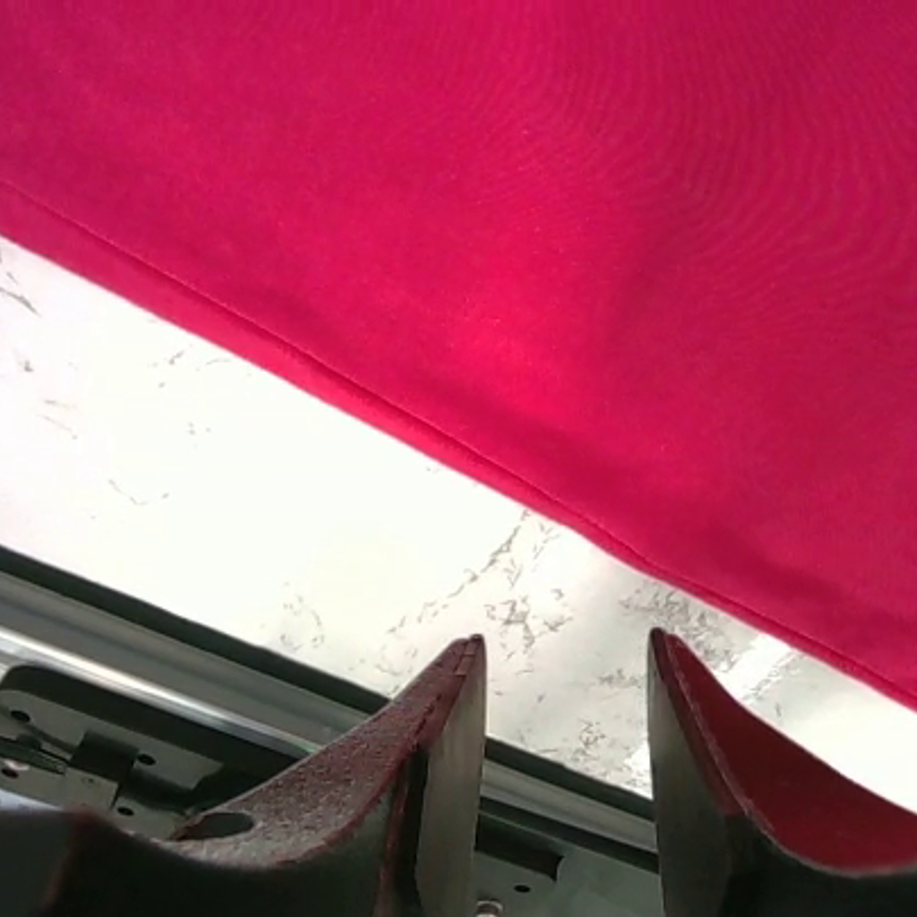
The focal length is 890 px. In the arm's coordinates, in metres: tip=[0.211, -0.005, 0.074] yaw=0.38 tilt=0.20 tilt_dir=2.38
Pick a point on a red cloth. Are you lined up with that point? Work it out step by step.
Red cloth: at (868, 315)
Where the gripper would land: (589, 440)
Offset right in the image: about 0.055 m
Offset up in the image: about 0.033 m
Image right, in the arm's axes = (cos(yaw), sin(yaw)) = (cos(0.38), sin(0.38)) = (0.929, 0.371)
Image up, in the arm's axes = (-sin(yaw), cos(yaw)) = (-0.371, 0.929)
Move = offset right * image right + offset up * image up = 0.055 * (0.929, 0.371) + 0.033 * (-0.371, 0.929) = (0.039, 0.051) m
Target = tip + move = (0.211, -0.005) + (0.039, 0.051) = (0.250, 0.046) m
Distance to move = sqrt(0.039^2 + 0.051^2) = 0.064 m
Lined up (within 0.02 m)? 0.064 >= 0.02, so no
